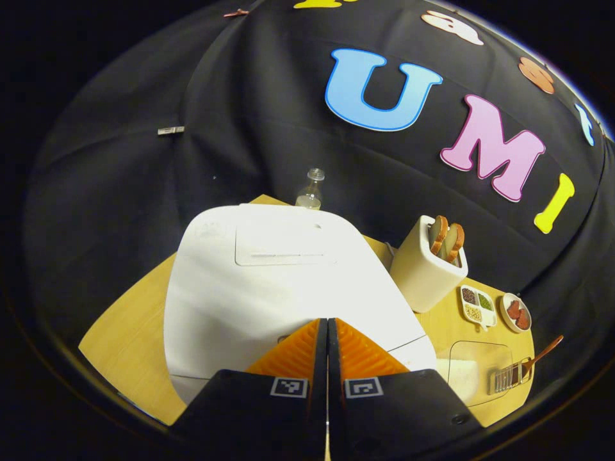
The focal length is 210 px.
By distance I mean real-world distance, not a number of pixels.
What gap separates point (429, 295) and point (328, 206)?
40.9 cm

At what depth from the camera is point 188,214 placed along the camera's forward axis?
2.453 ft

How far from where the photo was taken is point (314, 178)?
47.1 centimetres

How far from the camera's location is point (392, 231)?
1.982ft

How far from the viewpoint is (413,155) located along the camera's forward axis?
0.474m

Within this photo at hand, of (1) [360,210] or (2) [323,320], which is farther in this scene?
(1) [360,210]

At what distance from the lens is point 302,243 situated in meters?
0.228

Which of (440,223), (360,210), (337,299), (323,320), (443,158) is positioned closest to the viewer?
(323,320)

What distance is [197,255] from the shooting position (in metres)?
0.183

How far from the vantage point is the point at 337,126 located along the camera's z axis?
1.635 feet

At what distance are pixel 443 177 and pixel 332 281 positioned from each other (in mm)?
508

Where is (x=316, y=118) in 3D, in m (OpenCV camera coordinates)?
(0.017, -0.363, 0.501)

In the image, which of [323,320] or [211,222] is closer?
[323,320]

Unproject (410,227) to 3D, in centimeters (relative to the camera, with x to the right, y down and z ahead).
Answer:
(31.8, -1.2, 57.9)

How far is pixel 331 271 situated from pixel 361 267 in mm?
35

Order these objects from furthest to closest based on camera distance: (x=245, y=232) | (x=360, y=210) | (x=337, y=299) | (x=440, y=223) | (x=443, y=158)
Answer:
(x=360, y=210) → (x=443, y=158) → (x=440, y=223) → (x=245, y=232) → (x=337, y=299)

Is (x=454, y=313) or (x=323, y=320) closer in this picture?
(x=323, y=320)

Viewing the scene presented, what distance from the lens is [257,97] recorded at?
0.496 m

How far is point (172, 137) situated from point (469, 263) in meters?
1.201

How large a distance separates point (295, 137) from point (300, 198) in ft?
0.735

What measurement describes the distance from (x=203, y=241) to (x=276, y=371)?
6.71 inches

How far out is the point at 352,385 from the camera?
0.056 meters

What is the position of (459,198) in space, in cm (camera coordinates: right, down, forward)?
(43.9, -11.0, 47.4)
